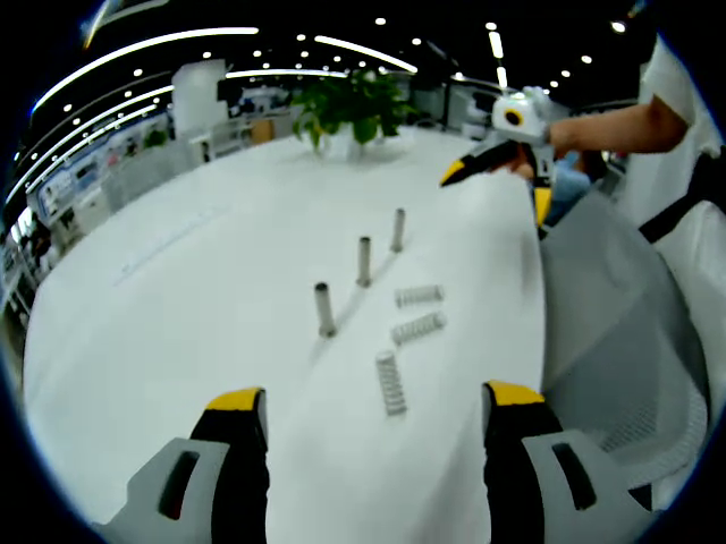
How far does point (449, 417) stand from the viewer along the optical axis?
0.158 metres

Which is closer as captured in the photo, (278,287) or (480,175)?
(278,287)

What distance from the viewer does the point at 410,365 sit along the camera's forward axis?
0.195 m

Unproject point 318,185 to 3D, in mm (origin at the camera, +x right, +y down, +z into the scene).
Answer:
(-116, -205, 500)

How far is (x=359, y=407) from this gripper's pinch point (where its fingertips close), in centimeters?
6.5

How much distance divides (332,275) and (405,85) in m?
5.750

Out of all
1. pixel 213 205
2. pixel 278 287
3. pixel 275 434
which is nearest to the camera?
pixel 275 434

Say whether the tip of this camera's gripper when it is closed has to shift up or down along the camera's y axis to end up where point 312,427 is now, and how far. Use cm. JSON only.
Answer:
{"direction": "down", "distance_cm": 5.3}

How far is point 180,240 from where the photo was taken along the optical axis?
32.7 cm

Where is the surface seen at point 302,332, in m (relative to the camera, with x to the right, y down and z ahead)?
(-0.064, 0.051, 0.215)

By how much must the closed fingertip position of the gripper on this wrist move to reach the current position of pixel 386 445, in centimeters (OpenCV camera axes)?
(0.8, 6.2, 2.7)

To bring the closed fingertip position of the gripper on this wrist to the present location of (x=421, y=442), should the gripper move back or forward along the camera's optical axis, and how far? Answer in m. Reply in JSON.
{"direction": "forward", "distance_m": 0.028}

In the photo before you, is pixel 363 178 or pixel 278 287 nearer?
pixel 278 287

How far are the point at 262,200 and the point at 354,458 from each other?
1.534 feet

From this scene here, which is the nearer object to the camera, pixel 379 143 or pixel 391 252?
pixel 391 252

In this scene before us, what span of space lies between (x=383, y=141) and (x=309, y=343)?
0.960m

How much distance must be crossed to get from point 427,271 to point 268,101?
5.956 meters

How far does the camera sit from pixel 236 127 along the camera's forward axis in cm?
223.9

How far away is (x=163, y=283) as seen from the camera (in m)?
0.247

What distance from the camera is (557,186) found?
70.0 cm

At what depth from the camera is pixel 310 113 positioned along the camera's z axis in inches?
23.85

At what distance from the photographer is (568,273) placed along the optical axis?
26.9 centimetres

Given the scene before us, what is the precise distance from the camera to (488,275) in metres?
0.290

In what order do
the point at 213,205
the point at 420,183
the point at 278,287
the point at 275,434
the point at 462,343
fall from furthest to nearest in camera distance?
the point at 420,183, the point at 213,205, the point at 278,287, the point at 462,343, the point at 275,434

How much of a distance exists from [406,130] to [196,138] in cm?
254.1

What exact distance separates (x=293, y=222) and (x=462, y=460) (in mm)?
379

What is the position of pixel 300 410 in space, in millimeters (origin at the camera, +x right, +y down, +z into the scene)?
(-54, 102, 159)
